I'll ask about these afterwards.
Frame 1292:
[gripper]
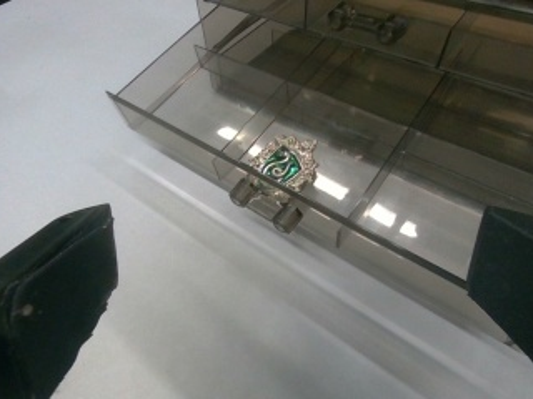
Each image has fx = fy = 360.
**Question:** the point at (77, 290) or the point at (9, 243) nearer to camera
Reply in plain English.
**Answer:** Comparing the point at (77, 290) and the point at (9, 243), the smaller distance from the camera belongs to the point at (77, 290).

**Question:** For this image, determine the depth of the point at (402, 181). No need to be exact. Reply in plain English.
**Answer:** The point at (402, 181) appears at a camera distance of 22 cm.

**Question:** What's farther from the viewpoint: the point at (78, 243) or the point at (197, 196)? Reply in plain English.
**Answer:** Depth comparison of the point at (78, 243) and the point at (197, 196): the farther is the point at (197, 196).

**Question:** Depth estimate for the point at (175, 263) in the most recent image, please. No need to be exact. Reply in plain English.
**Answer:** The camera sees the point at (175, 263) in the most recent image at a depth of 20 cm.

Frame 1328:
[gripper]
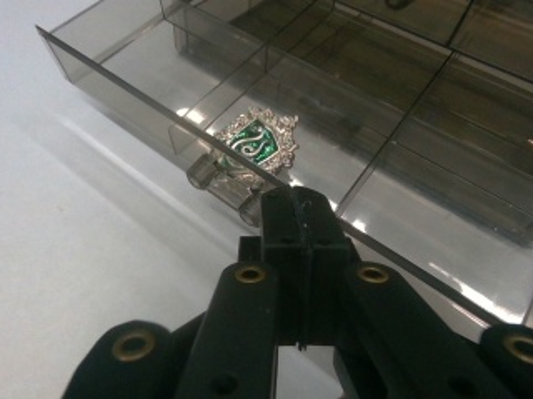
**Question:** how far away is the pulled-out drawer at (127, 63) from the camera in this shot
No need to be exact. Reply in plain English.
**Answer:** The pulled-out drawer at (127, 63) sits 23 cm from the camera.

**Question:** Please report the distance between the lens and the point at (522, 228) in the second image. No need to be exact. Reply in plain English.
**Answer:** Relative to the camera, the point at (522, 228) in the second image sits at a depth of 17 cm.

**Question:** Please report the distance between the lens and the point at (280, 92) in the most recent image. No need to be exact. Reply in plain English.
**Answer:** In camera coordinates, the point at (280, 92) in the most recent image has a depth of 21 cm.

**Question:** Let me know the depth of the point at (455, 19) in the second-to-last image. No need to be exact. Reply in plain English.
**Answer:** By my estimate, the point at (455, 19) in the second-to-last image is 15 cm from the camera.

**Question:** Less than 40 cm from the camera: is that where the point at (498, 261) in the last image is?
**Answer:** Yes

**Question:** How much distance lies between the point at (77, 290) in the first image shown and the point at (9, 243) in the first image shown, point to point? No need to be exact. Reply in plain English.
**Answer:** Going straight from the point at (77, 290) in the first image shown to the point at (9, 243) in the first image shown covers 18 cm.

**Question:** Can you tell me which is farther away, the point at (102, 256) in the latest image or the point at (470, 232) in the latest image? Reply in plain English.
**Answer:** From the camera's viewpoint, the farther of the point at (102, 256) in the latest image and the point at (470, 232) in the latest image is the point at (470, 232) in the latest image.

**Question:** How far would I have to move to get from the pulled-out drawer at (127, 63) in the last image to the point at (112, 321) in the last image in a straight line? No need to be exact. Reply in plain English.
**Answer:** The pulled-out drawer at (127, 63) in the last image and the point at (112, 321) in the last image are 17 cm apart.

